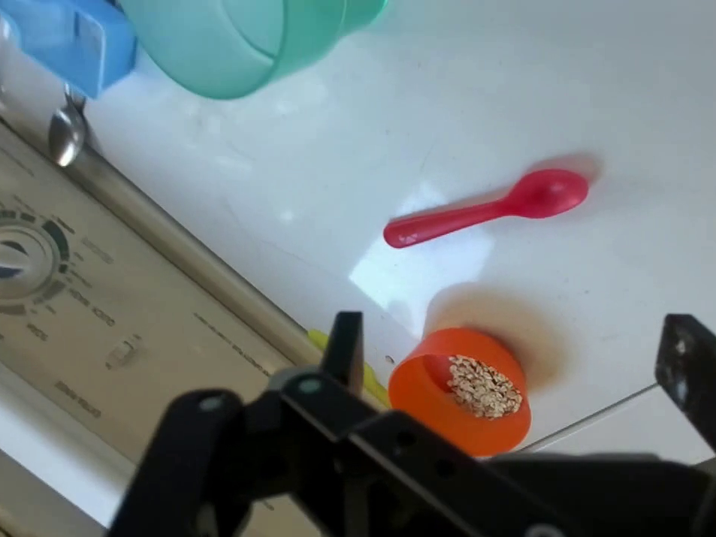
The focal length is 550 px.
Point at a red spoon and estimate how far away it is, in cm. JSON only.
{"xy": [548, 190], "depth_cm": 36.7}
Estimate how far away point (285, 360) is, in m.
0.55
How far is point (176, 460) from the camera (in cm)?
9.1
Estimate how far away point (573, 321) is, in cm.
42.2
